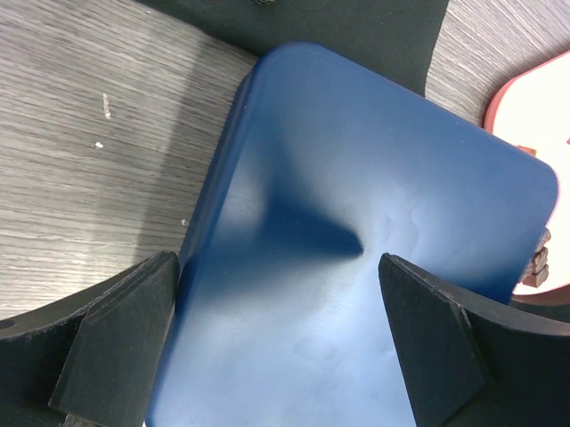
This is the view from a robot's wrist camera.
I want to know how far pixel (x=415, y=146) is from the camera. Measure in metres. 0.153
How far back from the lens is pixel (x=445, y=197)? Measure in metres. 0.165
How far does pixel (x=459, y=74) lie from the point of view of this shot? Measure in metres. 0.254
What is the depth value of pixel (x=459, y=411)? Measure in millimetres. 83
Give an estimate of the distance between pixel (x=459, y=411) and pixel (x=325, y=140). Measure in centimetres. 9.8
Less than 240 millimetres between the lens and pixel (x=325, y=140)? yes
